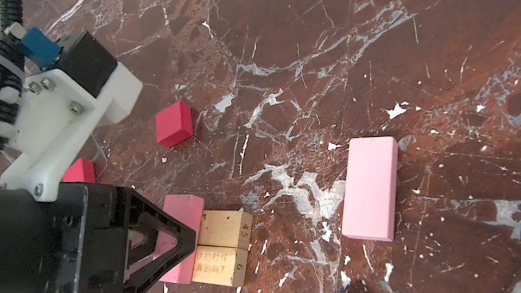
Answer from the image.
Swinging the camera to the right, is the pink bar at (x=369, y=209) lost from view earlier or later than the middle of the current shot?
later
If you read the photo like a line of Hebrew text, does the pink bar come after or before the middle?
before
